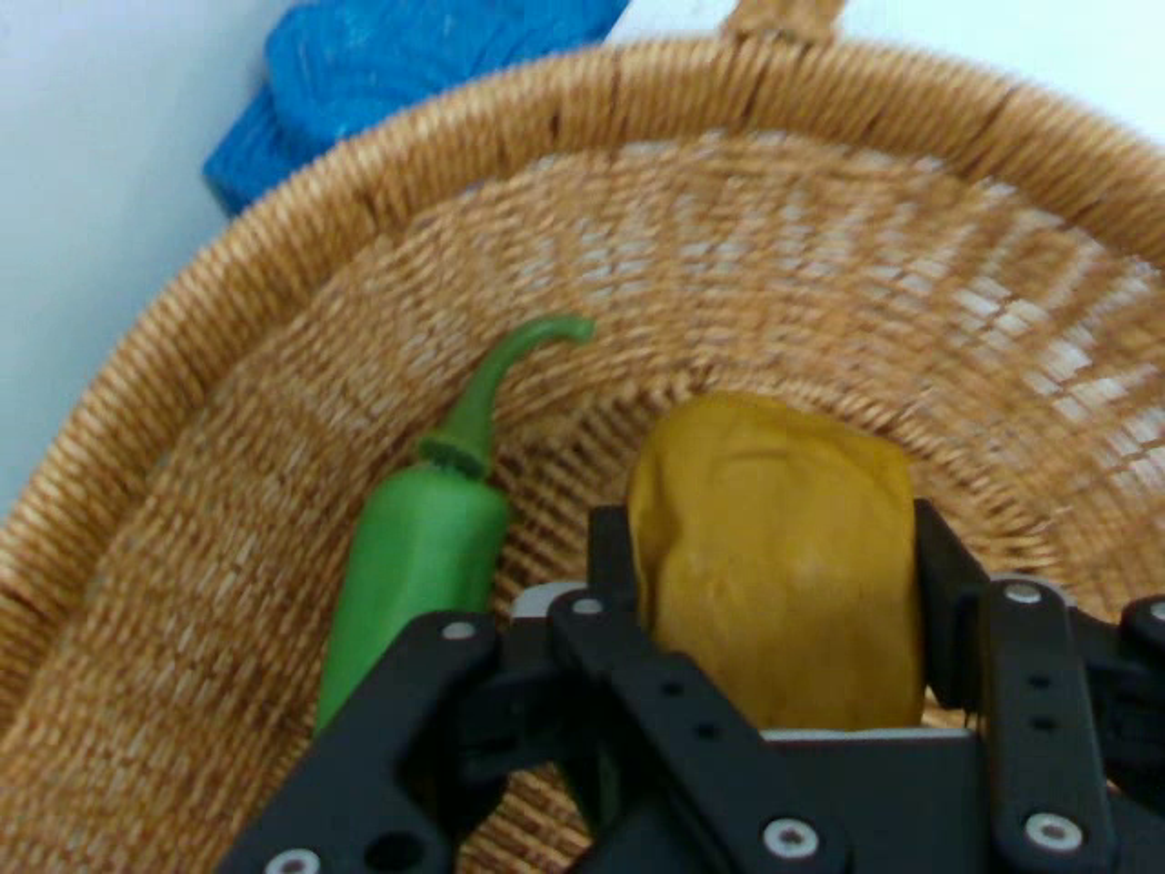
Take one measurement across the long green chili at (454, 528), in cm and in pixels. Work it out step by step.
Physical size ≈ 3.0 cm
Edges: (371, 496), (501, 547)
Size in the image = √((501 - 371)² + (547 - 496)²) = 140 px
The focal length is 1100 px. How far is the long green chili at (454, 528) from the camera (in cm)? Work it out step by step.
Depth = focal length × physical size / size in the image = 1100 × 3.0 / 140 = 23.6 cm
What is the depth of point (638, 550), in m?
0.176
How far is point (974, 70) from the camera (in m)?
0.213
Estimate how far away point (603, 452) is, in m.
0.264
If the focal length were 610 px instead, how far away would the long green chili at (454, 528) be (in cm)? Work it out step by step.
Depth = focal length × physical size / size in the image = 610 × 3.0 / 140 = 13.1 cm
